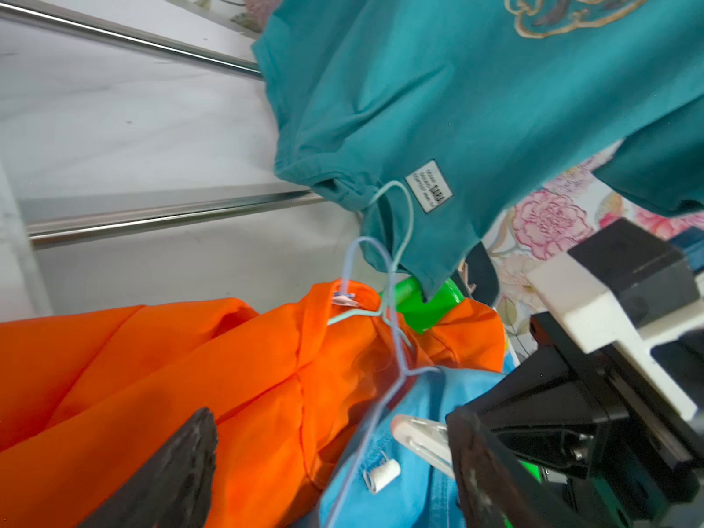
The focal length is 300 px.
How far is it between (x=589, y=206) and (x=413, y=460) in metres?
0.657

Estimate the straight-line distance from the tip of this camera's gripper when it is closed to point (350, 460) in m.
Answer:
0.108

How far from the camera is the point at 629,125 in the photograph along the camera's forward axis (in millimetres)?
255

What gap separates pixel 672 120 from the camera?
0.905 feet

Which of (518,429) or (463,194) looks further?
(463,194)

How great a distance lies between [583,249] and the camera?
131mm

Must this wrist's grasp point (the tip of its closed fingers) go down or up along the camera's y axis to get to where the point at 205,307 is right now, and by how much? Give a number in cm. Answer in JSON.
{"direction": "up", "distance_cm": 2.9}

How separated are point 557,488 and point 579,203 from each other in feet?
2.066

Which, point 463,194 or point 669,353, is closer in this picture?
point 669,353

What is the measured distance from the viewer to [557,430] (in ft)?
0.528

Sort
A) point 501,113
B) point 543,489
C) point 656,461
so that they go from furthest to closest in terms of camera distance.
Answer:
point 501,113 → point 656,461 → point 543,489

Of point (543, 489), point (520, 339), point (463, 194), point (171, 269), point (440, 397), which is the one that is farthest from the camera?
point (520, 339)

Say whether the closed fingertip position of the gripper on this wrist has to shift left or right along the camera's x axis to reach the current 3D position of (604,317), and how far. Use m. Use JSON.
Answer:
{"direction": "right", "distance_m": 0.099}

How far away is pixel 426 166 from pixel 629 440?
238 mm

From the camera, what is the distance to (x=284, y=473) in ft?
0.470

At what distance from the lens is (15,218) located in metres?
0.147

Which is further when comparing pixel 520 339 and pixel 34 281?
pixel 520 339

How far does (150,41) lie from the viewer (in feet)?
0.937

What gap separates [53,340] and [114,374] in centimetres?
2.8

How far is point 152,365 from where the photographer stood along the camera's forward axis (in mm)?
118

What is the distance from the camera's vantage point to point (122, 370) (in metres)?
0.116

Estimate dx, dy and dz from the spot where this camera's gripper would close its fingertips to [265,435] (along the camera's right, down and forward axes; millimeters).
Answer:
(-31, 20, 30)

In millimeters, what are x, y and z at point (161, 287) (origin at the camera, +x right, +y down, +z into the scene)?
(-147, 17, 220)

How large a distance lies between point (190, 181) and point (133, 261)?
9.0 centimetres

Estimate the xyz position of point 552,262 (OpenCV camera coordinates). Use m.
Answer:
(0.089, -0.001, 0.138)

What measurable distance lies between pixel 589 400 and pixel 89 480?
0.212m

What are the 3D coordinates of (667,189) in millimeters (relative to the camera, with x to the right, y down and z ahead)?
(277, -62, 279)
